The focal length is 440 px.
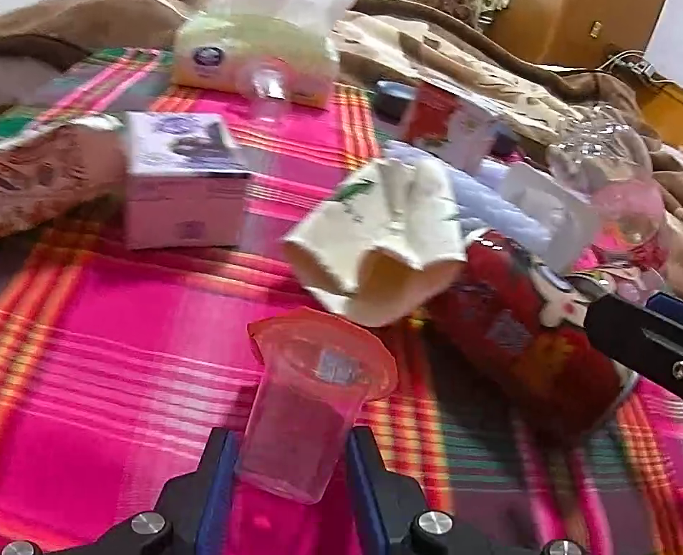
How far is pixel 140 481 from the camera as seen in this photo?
10.3cm

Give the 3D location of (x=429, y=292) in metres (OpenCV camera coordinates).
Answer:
(0.033, 0.005, 0.161)

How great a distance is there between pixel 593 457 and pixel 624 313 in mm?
84

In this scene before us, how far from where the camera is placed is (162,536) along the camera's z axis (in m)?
0.065

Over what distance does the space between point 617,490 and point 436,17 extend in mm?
1612

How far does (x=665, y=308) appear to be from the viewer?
0.516ft

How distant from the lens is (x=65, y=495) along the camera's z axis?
0.300ft

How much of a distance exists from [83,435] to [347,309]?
110 mm

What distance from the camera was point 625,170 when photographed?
8.02 inches

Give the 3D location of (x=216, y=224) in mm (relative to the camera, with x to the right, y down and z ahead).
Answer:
(-52, -23, 180)

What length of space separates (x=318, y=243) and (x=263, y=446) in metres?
0.092

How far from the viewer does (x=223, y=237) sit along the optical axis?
0.185 metres

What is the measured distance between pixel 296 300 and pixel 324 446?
2.98 inches

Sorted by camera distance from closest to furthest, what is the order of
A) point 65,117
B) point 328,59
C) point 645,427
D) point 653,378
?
point 653,378 → point 645,427 → point 65,117 → point 328,59

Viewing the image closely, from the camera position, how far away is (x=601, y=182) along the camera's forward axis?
8.10 inches

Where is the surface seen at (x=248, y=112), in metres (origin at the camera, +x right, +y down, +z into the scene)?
(-0.065, -0.123, 0.304)

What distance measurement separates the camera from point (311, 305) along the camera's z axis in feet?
0.580

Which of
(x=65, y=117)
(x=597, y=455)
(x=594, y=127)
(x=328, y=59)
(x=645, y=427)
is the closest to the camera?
(x=597, y=455)

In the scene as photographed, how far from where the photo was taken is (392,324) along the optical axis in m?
0.182

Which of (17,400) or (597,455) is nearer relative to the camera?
(17,400)

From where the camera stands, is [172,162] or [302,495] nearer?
[302,495]

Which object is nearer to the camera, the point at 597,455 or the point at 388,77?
the point at 597,455

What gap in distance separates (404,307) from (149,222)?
106 millimetres
